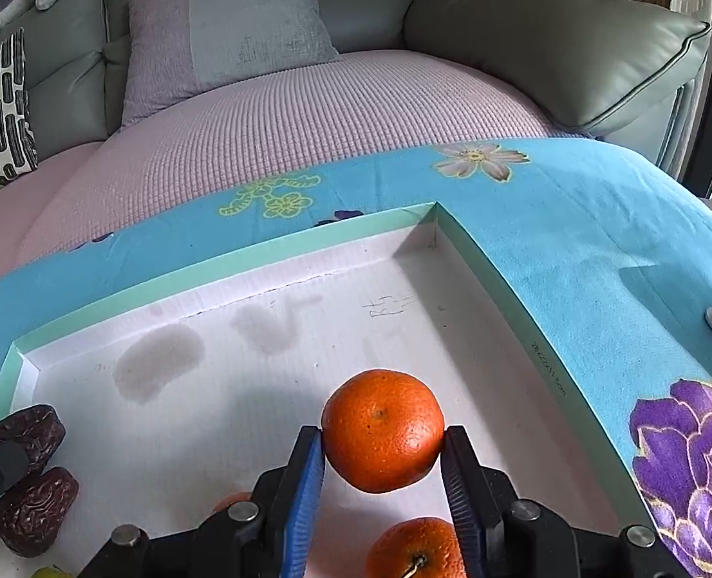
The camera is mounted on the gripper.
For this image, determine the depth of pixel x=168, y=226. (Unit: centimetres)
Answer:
29.0 cm
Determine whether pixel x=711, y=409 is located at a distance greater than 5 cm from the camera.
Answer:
Yes
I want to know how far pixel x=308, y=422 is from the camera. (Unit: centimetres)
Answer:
15.8 cm
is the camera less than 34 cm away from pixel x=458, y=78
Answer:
No
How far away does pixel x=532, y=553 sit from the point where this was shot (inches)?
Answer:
2.2 in
